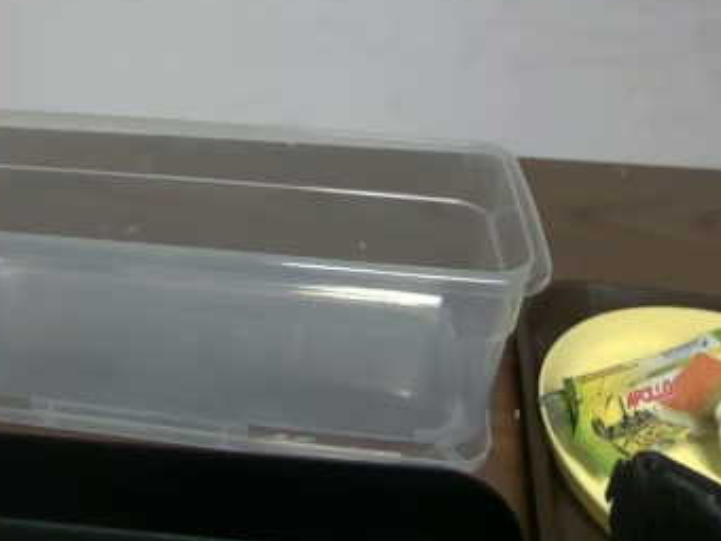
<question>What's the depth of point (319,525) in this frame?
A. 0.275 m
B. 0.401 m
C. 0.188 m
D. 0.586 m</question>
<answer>A.</answer>
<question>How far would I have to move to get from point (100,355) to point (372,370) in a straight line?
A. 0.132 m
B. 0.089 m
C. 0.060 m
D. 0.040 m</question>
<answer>A.</answer>
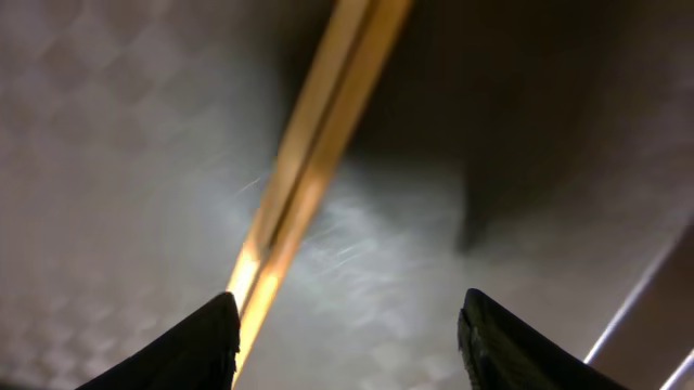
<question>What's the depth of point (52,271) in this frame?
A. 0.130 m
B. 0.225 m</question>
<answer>A.</answer>
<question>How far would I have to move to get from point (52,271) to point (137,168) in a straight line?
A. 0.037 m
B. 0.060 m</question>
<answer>B.</answer>
